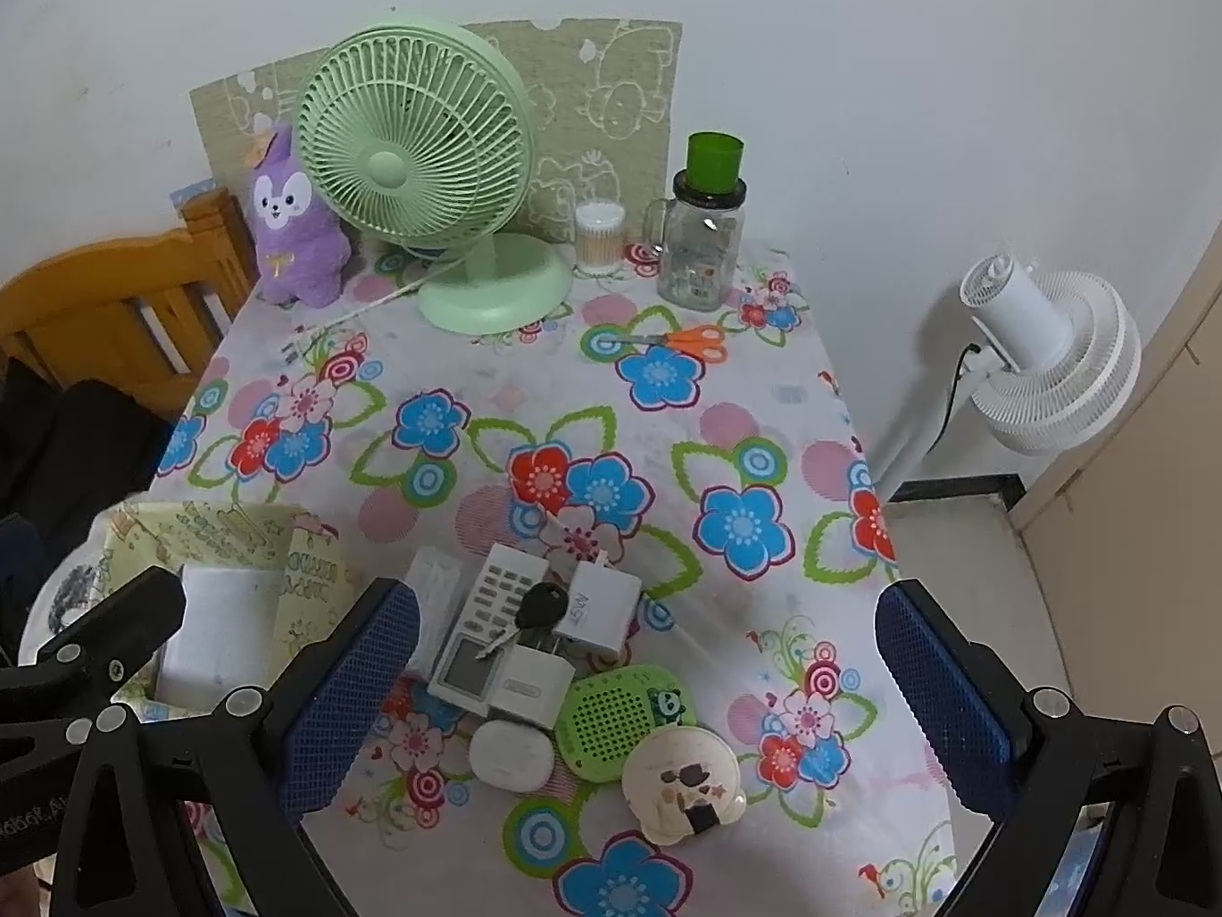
* **Euclidean distance the green fan at (429, 174) to the white earbud case at (513, 754):** 16.1 inches
* **Euclidean distance the white remote at (486, 631) to the black key at (536, 609):** 1.5 inches
* **Euclidean distance the green speaker at (619, 719) to the flowered tablecloth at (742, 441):** 10.1 inches
* **Euclidean distance the white charger at (601, 601) to the purple plush toy at (292, 228):** 20.5 inches
* **Euclidean distance the round cream case at (681, 784) to the swab jar at (601, 236):** 20.7 inches
* **shallower of the purple plush toy and the round cream case at (681, 784):** The round cream case
